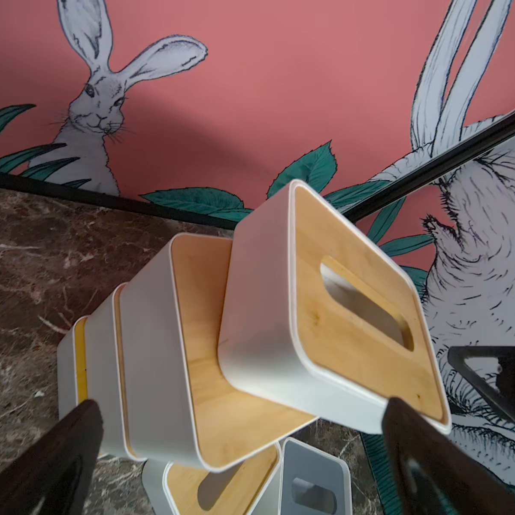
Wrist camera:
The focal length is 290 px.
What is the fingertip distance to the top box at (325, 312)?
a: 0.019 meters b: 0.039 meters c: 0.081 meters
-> c
